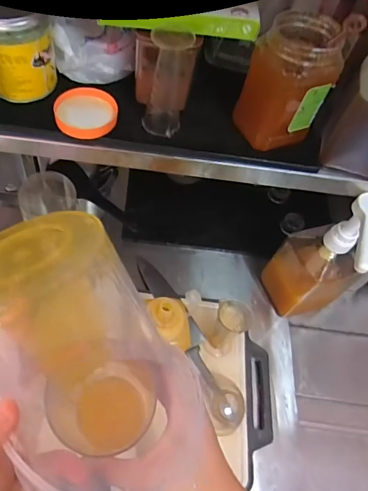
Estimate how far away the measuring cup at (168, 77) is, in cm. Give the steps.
Endpoints: (174, 31), (163, 137)
Physical size ≈ 13.3 cm
Apparent size = sqrt((174 - 163)^2 + (137 - 31)^2) = 107 px
Focal length ≈ 400 px
Distance = focal length * physical size / apparent size = 400 * 13.3 / 107 = 49.7 cm
